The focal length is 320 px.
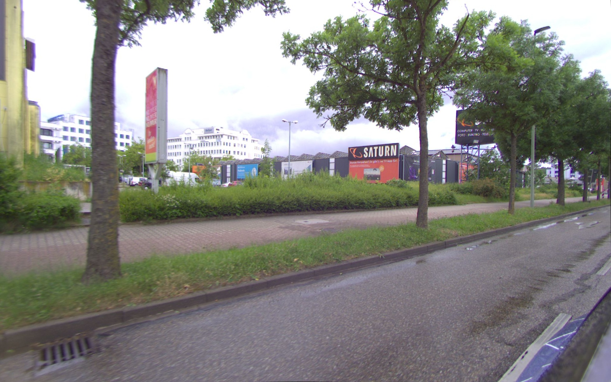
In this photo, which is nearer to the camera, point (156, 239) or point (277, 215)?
point (156, 239)

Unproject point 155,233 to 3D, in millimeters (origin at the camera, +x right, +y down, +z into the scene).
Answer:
(-3818, 1157, 8239)

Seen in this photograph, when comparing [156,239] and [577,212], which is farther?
[577,212]

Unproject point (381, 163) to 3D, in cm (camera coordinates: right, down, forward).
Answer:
(979, -279, 3873)

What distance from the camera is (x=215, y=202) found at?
11.5 meters

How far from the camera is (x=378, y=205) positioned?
17514 mm

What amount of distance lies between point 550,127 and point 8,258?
27509 millimetres

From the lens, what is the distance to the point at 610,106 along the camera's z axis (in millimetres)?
18791

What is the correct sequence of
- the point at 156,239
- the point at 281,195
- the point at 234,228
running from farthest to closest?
the point at 281,195
the point at 234,228
the point at 156,239

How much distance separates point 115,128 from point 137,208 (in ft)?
20.6

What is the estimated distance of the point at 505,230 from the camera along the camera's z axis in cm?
1155

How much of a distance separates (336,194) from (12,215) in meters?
11.9

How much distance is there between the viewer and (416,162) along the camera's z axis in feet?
126

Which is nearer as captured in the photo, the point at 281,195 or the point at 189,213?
the point at 189,213

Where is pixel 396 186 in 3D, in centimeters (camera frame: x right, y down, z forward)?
(620, -7, 2067)

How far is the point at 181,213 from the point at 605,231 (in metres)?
15.1

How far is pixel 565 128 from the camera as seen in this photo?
2024 cm

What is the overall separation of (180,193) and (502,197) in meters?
31.3

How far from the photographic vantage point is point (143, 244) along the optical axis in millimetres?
7040

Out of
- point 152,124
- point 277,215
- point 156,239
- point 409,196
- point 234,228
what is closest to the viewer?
point 156,239

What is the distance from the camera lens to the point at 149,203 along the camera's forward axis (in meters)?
10.0

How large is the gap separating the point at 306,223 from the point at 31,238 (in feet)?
24.1

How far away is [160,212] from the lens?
10214mm
